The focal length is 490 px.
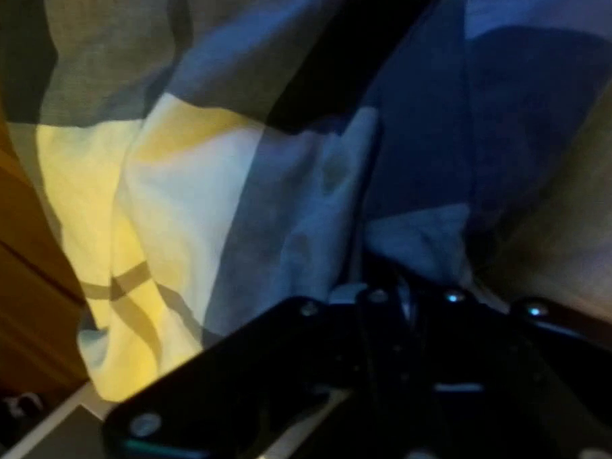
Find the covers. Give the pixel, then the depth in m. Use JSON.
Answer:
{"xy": [292, 205], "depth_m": 0.145}

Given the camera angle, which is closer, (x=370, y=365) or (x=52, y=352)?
(x=370, y=365)

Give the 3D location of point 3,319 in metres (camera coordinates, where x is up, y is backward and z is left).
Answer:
(-0.378, -2.053, 1.274)

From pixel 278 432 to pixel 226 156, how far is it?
78 millimetres

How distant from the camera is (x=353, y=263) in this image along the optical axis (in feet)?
0.472

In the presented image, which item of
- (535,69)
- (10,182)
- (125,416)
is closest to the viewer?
(125,416)

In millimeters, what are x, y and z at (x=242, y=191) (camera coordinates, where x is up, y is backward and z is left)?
(11, -144, 19)

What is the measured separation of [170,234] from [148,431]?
0.078 m

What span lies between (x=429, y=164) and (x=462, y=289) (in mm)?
35

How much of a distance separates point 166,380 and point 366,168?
7.8 cm

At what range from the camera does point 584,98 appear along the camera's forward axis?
132 mm

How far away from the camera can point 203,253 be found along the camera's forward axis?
5.84 inches

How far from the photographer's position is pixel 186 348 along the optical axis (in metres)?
0.159

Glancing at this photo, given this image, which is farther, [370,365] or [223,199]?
[223,199]

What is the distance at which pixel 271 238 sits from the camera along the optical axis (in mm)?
146

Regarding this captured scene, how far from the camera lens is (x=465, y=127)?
13.2 cm

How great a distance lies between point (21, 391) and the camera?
7.604 ft

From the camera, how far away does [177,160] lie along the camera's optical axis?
0.151m
